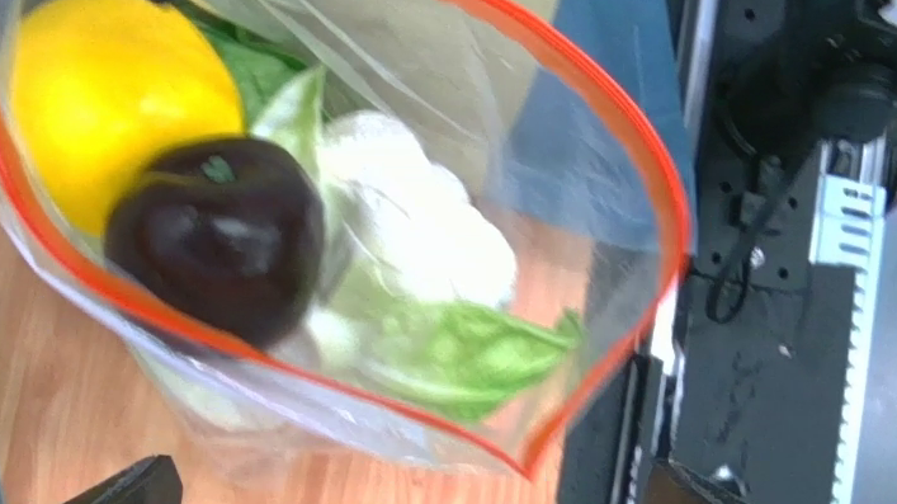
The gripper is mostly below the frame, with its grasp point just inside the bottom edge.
fingertips to the dark fruit located at x=216, y=231, forward component along the approach axis only, in inches?
3.5 inches or so.

fingertips to the yellow fruit located at x=119, y=75, forward component along the approach axis only, in inches?
5.5 inches or so.

Follow the gripper's pointing line: does it get within 1 inch of the dark fruit located at x=216, y=231? Answer yes or no.
no

Sideways, where's the yellow fruit located at x=119, y=75 compared to the fingertips, in inches?
Something like 3.4 inches left.

